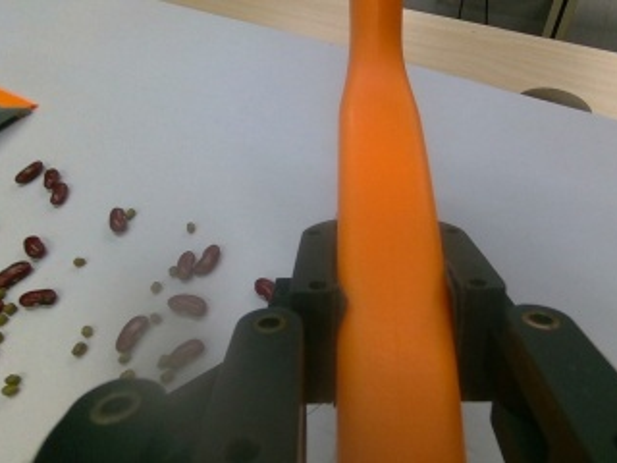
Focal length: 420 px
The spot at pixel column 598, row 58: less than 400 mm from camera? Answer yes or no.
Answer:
yes
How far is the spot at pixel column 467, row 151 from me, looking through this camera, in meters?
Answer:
about 0.219 m
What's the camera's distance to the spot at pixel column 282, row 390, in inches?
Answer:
about 2.2 in
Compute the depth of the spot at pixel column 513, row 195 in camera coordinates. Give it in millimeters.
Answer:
about 198 mm
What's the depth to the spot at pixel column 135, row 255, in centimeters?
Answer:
about 21.0 cm
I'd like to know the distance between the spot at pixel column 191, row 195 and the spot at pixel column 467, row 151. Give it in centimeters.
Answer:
about 14.9 cm
